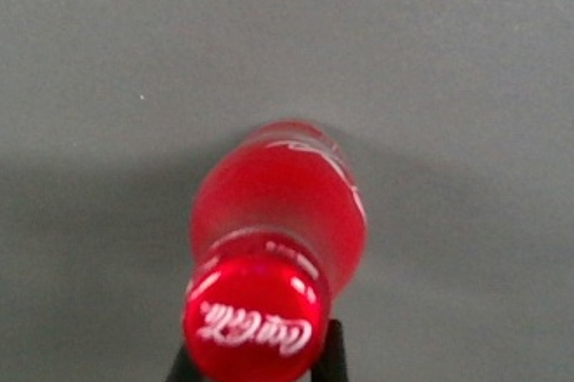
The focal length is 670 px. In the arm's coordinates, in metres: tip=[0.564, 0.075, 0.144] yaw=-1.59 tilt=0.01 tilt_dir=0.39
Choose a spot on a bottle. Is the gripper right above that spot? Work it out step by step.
Bottle: pixel (268, 304)
Where the gripper would land: (280, 203)
Error right in the picture ~ 0.005 m
Error up in the picture ~ 0.023 m (measured in the arm's xy plane; from this camera angle, the point appears below the landing spot)
Picture right, in the arm's axes = (cos(yaw), sin(yaw)) = (cos(-1.59), sin(-1.59)) = (-0.019, -1.000)
Picture up, in the arm's axes = (-sin(yaw), cos(yaw)) = (1.000, -0.019)
Move = error right * picture right + error up * picture up = 0.005 * (-0.019, -1.000) + 0.023 * (1.000, -0.019) = (0.023, -0.005) m
Goal = tip + move = (0.564, 0.075) + (0.023, -0.005) = (0.587, 0.070) m
Length of the move = sqrt(0.023**2 + (-0.005)**2) = 0.024 m
Lined up (within 0.02 m)? 0.024 >= 0.02, so no
